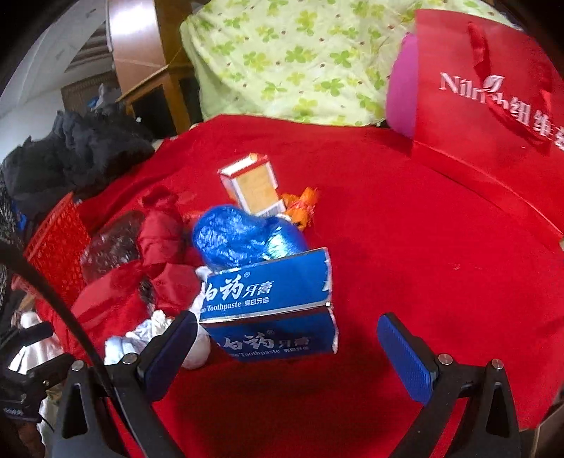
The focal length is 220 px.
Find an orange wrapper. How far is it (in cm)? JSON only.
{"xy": [300, 207], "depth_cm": 24.3}
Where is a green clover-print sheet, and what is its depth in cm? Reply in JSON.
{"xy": [316, 69], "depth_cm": 69.4}
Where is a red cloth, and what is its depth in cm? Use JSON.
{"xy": [418, 247], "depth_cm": 20.4}
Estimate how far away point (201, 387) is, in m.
0.139
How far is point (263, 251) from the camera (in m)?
0.152
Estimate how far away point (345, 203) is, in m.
0.278
